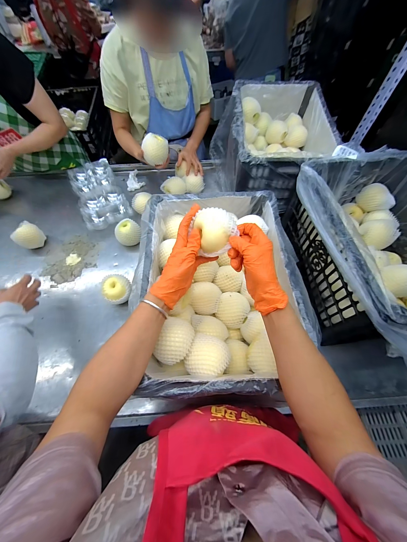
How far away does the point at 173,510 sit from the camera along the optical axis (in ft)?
0.55

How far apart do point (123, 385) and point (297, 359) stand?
0.888 feet

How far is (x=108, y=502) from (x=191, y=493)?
79mm

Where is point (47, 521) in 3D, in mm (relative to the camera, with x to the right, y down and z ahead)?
(-121, 194, 157)

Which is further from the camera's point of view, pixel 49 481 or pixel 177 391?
pixel 177 391

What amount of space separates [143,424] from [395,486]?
49.7 centimetres

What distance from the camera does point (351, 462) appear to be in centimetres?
23.0

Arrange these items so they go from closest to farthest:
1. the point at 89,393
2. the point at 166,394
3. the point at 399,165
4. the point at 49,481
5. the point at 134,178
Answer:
the point at 49,481
the point at 89,393
the point at 166,394
the point at 399,165
the point at 134,178

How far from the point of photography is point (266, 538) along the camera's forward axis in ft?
0.52

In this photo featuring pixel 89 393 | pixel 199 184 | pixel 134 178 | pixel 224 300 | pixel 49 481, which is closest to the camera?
pixel 49 481

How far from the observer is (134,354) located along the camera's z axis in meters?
0.33

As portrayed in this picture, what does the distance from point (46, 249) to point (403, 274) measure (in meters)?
1.19

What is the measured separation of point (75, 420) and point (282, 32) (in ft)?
6.72

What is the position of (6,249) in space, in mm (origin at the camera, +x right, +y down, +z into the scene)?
(-812, -87, 835)

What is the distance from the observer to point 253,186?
0.74 meters

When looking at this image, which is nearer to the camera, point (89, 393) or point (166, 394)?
point (89, 393)

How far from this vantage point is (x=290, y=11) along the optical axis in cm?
123.3

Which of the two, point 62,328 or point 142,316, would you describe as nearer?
point 142,316

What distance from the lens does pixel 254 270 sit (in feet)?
1.10

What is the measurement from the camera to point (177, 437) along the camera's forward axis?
23.5 cm

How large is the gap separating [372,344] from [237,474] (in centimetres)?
60.0

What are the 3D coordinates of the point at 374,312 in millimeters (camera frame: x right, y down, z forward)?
(341, 82, 404)

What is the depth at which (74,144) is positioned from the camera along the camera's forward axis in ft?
3.30
